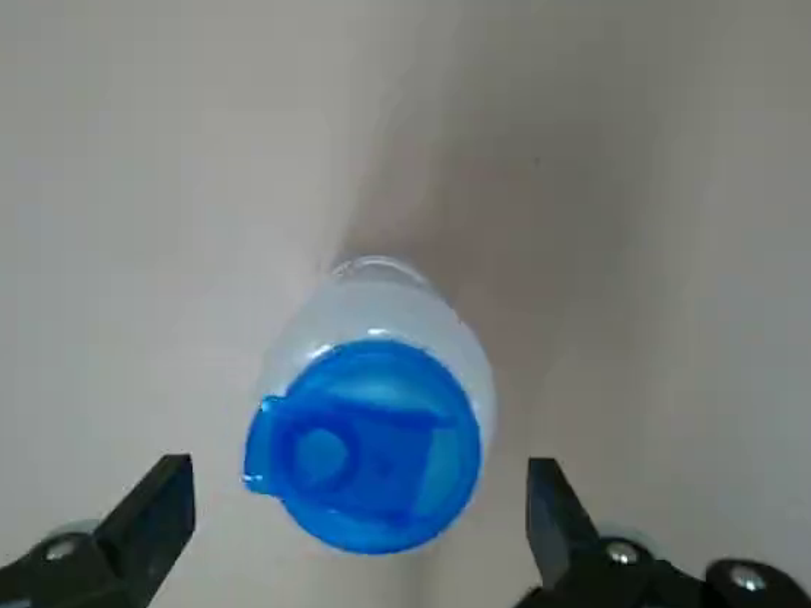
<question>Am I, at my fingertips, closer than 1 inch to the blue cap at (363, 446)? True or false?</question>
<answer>True.</answer>
